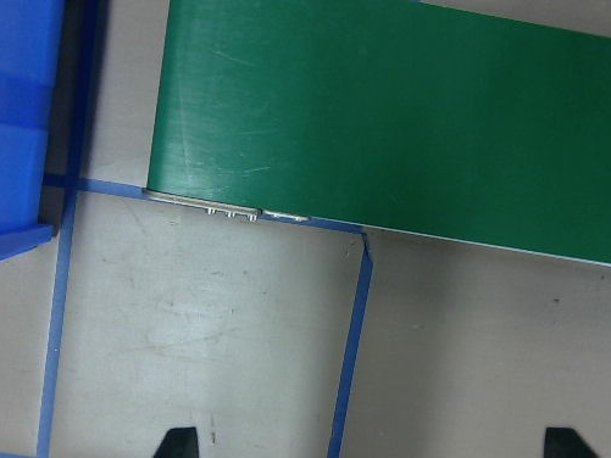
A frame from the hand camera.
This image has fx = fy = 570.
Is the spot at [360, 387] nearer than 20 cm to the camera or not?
nope
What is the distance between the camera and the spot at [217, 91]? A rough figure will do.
approximately 38 cm
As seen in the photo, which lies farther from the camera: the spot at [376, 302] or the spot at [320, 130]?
the spot at [376, 302]
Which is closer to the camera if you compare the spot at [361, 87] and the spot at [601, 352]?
the spot at [361, 87]
